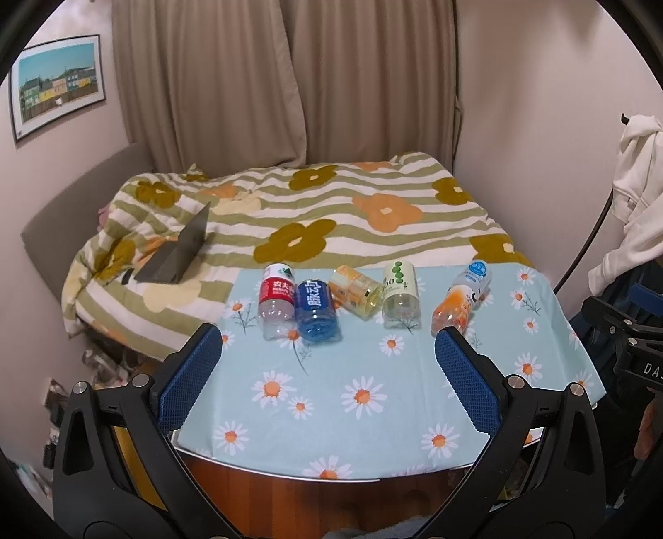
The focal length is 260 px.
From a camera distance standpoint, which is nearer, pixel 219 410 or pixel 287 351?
pixel 219 410

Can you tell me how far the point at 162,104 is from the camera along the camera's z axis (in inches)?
46.21

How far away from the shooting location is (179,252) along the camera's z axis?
2.449ft

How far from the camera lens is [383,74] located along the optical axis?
1.25 meters

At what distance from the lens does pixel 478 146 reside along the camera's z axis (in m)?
1.16

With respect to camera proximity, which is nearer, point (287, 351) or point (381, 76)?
point (287, 351)

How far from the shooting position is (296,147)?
142.0 centimetres

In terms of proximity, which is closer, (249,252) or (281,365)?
(281,365)

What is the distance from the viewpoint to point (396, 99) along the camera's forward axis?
1.38 m

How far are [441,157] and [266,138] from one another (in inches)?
45.08

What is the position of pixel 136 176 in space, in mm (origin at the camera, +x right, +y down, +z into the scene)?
(-1060, -424, 1064)

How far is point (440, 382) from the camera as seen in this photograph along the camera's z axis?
32.6cm

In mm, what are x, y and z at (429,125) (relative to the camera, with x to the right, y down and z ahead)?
(650, -837, 1427)

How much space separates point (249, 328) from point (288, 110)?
1242 mm

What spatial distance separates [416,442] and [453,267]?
373mm

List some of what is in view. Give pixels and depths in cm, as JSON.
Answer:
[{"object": "light-blue daisy cloth", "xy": [365, 397], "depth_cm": 32.2}, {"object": "flowered quilt", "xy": [331, 215], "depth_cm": 98.0}, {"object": "open laptop", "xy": [182, 252], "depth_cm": 77.6}]

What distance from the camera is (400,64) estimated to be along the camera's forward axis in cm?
120.2

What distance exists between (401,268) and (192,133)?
165.8 cm
